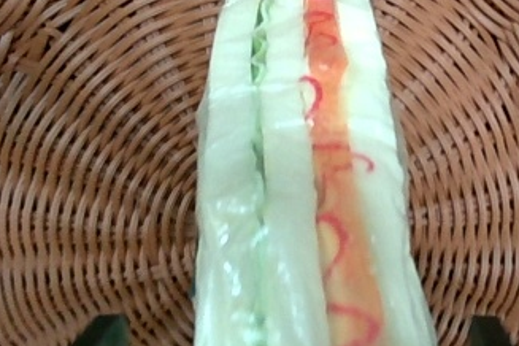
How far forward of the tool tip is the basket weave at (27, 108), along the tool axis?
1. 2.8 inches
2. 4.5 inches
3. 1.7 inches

1

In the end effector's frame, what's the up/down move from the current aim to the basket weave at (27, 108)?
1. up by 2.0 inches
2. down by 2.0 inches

1

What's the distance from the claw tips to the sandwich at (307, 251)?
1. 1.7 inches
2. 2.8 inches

1

